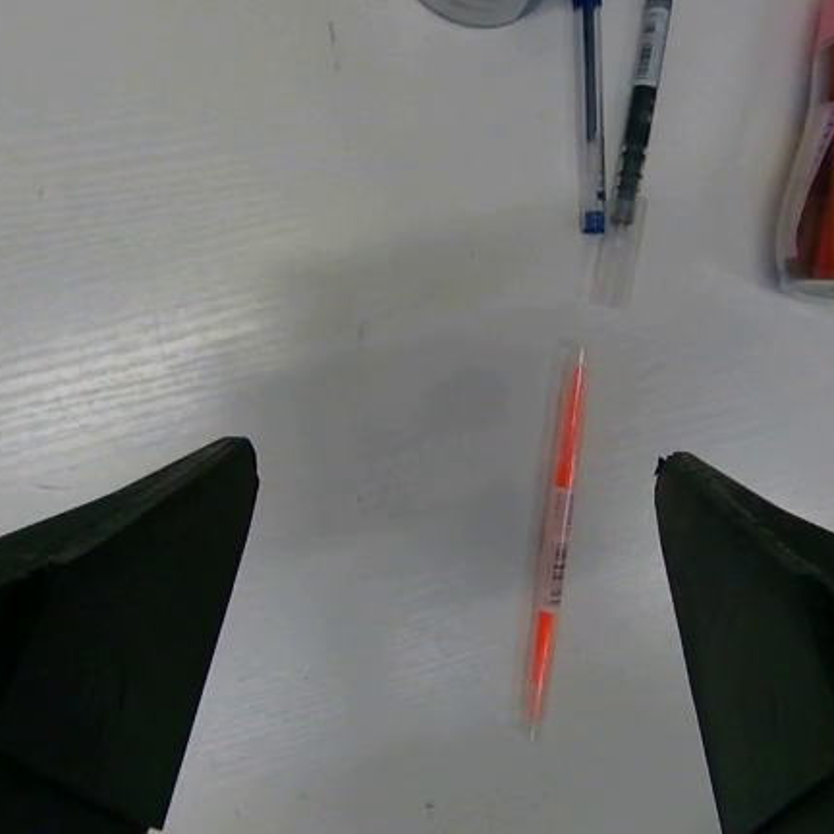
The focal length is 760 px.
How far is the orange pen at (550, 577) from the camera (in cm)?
29.8
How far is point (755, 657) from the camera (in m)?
0.10
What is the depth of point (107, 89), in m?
0.25
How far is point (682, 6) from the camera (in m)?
0.29
